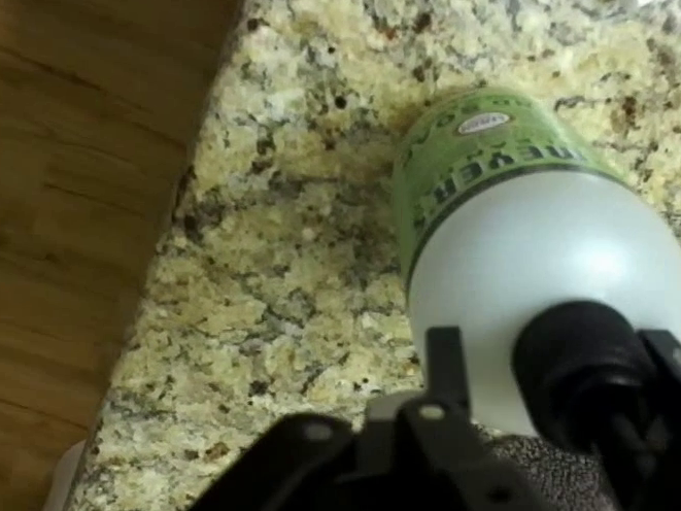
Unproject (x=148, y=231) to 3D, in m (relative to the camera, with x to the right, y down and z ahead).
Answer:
(-0.311, -0.038, 1.282)

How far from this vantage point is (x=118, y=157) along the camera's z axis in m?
1.230

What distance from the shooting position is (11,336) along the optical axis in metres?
1.378

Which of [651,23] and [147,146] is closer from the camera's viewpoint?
[651,23]

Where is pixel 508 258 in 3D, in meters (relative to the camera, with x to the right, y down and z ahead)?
(0.039, 0.001, 0.173)

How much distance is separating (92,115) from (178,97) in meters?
0.136

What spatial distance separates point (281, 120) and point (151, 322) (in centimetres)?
9.9

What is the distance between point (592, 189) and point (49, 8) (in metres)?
1.120

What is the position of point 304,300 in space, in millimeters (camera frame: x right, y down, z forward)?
(-14, 18, 304)

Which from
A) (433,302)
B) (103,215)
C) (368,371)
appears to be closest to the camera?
(433,302)

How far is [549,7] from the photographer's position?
10.06 inches

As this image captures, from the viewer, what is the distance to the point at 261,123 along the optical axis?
276mm

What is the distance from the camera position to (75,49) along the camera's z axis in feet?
3.810

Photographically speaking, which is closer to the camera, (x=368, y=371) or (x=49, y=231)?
(x=368, y=371)

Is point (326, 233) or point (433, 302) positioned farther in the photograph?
point (326, 233)

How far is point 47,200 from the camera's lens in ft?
4.152

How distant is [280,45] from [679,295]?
0.519 ft

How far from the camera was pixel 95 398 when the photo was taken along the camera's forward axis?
1.432m

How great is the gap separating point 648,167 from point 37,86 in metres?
1.092

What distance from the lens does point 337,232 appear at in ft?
0.957

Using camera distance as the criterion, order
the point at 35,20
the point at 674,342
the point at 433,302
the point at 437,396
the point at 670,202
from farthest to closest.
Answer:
1. the point at 35,20
2. the point at 670,202
3. the point at 433,302
4. the point at 674,342
5. the point at 437,396

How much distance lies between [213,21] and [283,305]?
0.917 metres

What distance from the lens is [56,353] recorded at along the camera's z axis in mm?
1392
